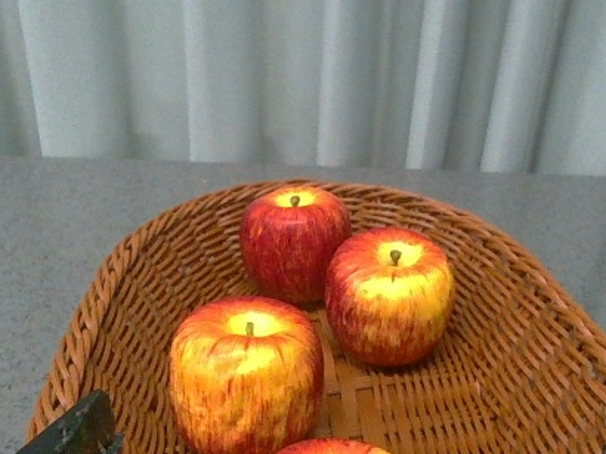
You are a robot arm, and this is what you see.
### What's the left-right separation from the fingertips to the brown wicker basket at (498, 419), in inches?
3.6 inches to the right

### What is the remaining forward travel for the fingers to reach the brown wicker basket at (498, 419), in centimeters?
14.1 centimeters

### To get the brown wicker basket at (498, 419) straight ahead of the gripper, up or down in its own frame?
down

